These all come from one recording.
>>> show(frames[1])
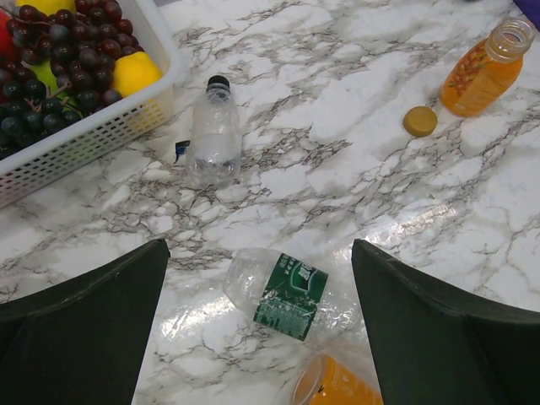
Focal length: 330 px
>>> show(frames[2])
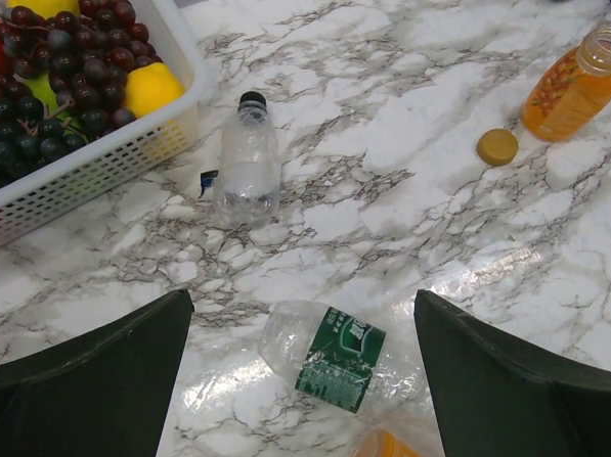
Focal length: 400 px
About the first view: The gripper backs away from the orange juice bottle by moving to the left.
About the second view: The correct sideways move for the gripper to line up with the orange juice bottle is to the right.
